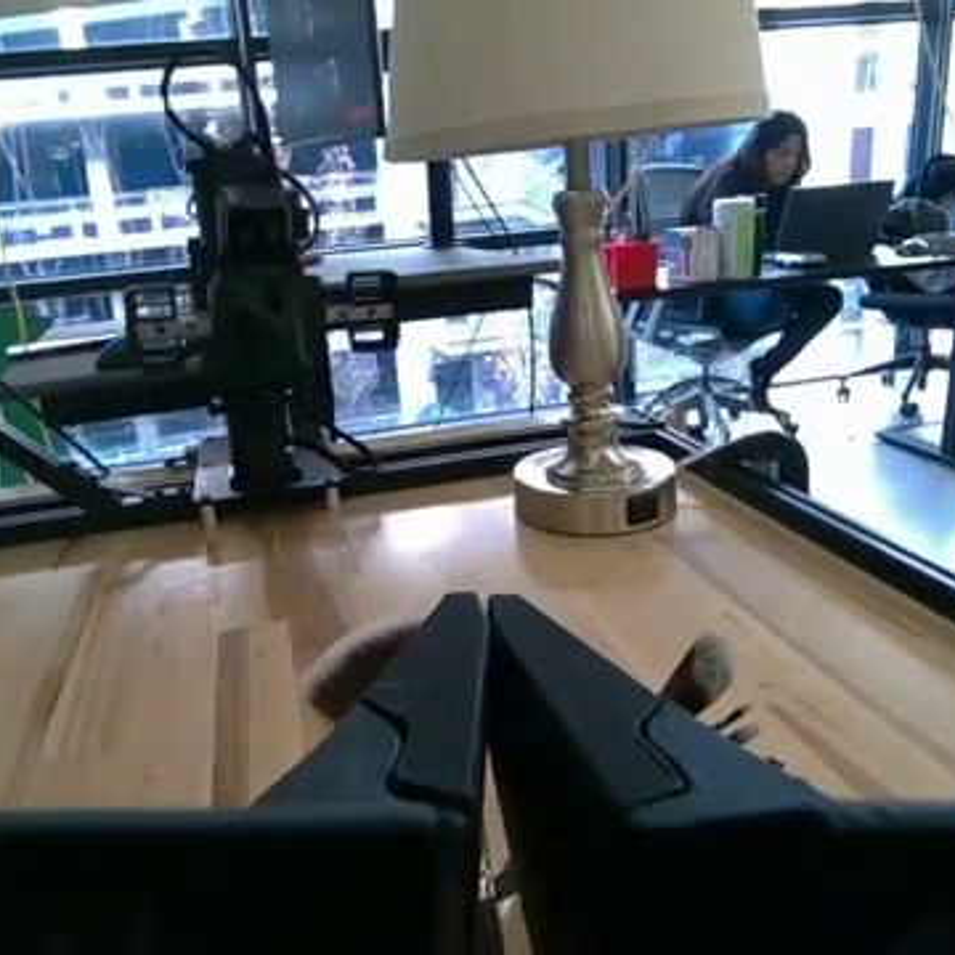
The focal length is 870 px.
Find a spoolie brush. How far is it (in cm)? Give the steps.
Pixel: (340, 675)
Opposite edges: (312, 704), (398, 618)
Apparent size = √((398 − 312)² + (704 − 618)²) = 122 px
True size ≈ 3.6 cm
Depth = focal length × true size / apparent size = 870 × 3.6 / 122 = 25.7 cm
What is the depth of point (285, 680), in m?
0.482
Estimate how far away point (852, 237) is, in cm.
278.8
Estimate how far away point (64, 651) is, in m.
0.535
